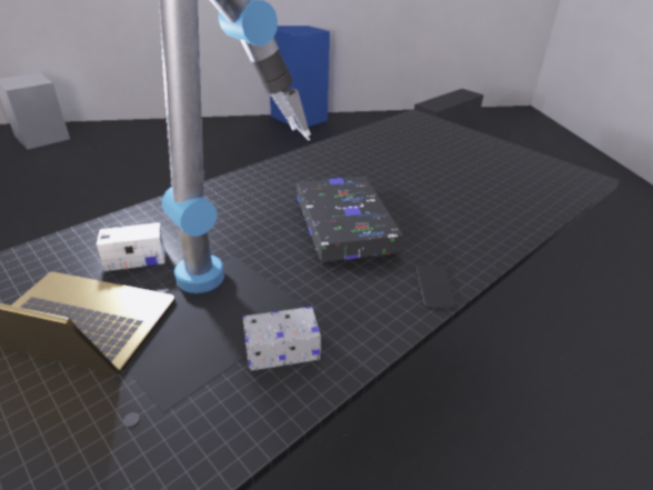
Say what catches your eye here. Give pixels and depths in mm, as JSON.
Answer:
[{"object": "box", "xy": [281, 338], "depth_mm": 843}, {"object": "laptop", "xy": [56, 337], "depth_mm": 756}]

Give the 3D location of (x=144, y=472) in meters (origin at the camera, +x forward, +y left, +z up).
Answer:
(0.706, 0.270, -0.340)

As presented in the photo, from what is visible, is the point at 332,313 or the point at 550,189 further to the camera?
the point at 550,189

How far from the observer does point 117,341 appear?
2.938ft

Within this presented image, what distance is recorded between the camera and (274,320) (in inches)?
34.60

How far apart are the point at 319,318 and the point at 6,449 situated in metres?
0.56

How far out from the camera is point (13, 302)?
3.260 ft

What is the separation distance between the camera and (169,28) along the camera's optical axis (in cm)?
75.5

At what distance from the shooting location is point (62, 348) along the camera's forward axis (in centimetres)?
79.6

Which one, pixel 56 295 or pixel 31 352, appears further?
pixel 56 295

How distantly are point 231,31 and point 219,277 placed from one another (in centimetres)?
50.4

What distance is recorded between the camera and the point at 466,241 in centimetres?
121.8

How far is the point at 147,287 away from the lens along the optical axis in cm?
104.4

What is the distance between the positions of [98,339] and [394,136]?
4.153ft

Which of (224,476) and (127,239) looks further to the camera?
(127,239)

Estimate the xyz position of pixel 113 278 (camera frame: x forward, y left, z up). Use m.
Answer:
(1.065, 0.480, -0.076)

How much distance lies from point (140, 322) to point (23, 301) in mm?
264

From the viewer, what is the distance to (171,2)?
2.409 feet
